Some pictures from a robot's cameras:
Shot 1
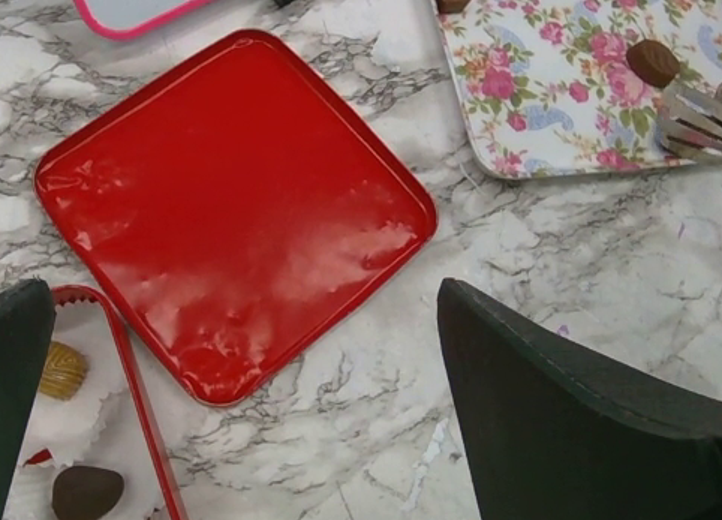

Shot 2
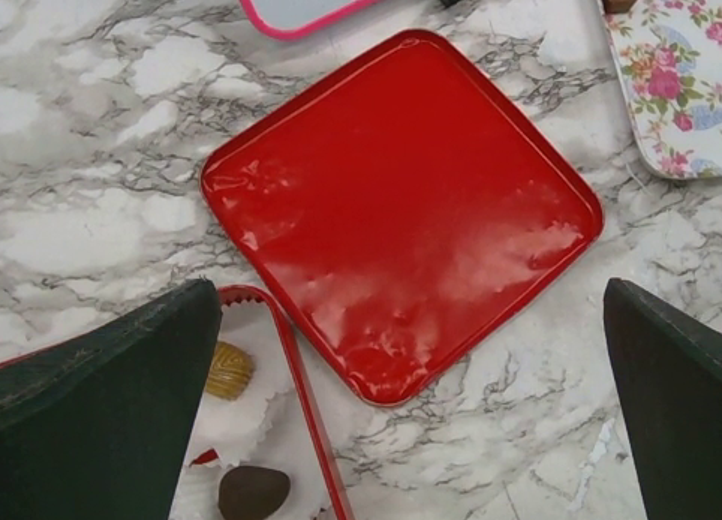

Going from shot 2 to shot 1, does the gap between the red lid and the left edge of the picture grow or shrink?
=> shrink
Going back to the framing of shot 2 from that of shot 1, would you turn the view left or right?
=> left
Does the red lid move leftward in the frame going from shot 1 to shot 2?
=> no
